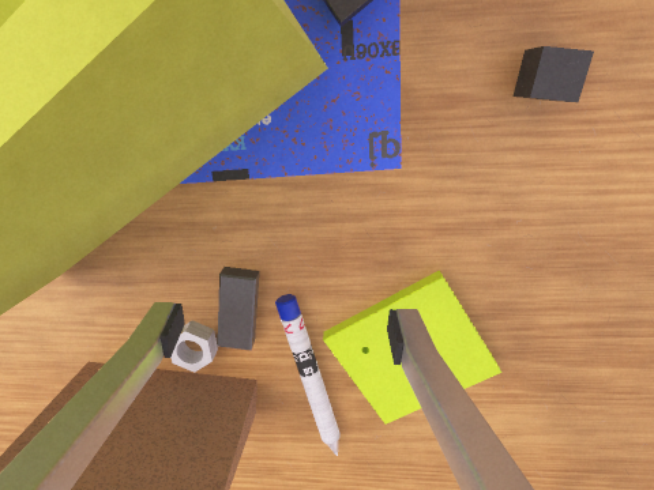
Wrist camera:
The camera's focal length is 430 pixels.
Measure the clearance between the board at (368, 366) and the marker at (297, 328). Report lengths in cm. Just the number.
0.9
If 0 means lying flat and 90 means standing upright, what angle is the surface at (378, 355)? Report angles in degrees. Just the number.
0
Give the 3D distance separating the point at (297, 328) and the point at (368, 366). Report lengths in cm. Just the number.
5.0
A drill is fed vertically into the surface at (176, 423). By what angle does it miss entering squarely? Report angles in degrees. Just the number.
90
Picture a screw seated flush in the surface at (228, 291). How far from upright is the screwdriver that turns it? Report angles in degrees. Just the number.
0
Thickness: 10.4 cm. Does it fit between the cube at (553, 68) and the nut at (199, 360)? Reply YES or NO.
YES
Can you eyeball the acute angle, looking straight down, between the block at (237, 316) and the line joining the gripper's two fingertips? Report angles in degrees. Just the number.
85
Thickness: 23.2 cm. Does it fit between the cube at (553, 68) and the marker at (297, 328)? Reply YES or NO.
NO
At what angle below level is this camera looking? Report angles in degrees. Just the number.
70
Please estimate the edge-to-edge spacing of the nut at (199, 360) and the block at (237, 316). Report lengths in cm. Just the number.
0.5
